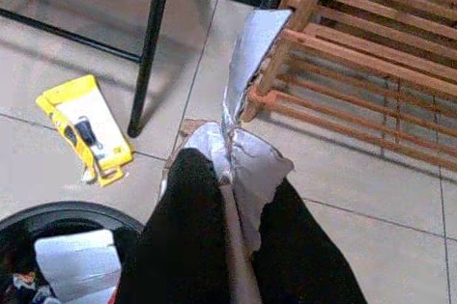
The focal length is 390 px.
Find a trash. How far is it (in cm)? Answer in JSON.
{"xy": [76, 108], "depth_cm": 70.7}
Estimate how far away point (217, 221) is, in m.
0.064
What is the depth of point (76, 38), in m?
0.603
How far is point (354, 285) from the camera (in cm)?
6.2
